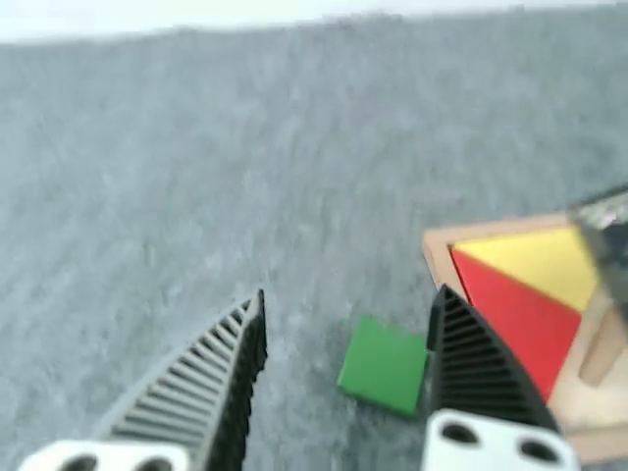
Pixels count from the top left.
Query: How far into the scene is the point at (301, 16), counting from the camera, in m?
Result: approx. 0.33 meters
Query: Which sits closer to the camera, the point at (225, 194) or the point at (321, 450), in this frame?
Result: the point at (321, 450)
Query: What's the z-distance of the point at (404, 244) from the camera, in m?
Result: approx. 0.23 meters
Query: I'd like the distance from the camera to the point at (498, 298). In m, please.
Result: approx. 0.20 meters
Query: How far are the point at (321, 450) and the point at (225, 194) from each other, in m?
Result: approx. 0.14 meters
